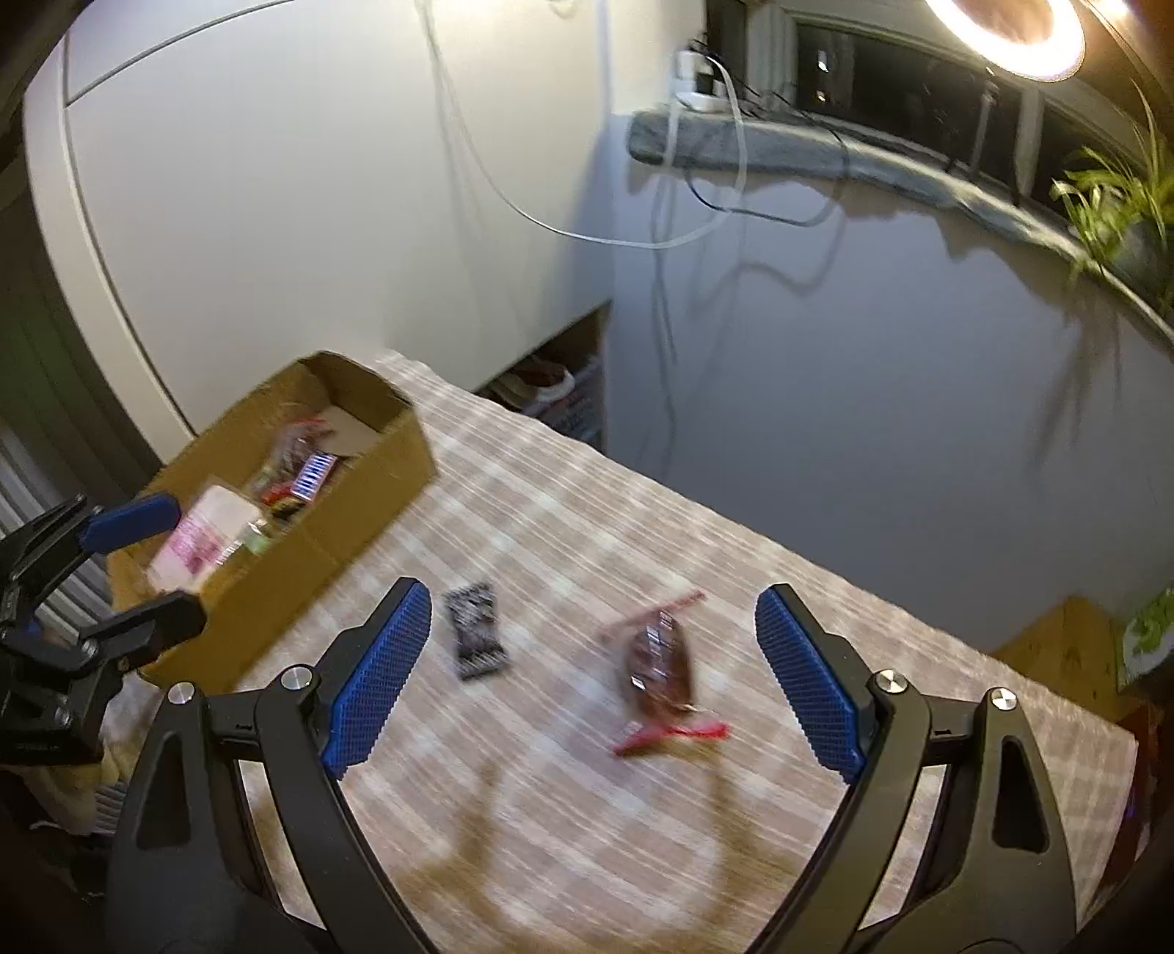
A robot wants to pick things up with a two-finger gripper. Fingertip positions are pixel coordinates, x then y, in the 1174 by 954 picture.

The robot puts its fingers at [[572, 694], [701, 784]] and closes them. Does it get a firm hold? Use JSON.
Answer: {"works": false, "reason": "slips"}

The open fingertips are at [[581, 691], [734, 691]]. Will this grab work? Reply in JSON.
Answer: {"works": true}

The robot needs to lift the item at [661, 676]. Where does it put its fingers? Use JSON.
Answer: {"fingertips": [[606, 687], [709, 680]]}

